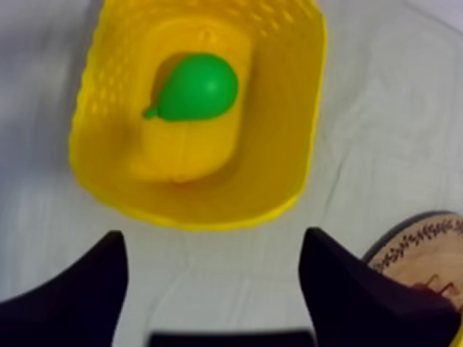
**Please give distance of the yellow basket at (283, 148) from the pear at (196, 87).
A) 6cm B) 10cm C) 29cm D) 17cm**
B)

**Could you estimate how far the pear is from the camera?
A) 47cm B) 32cm**
B)

**How wide is the pear from the gripper's point of view?
A) 6cm B) 12cm**
A)

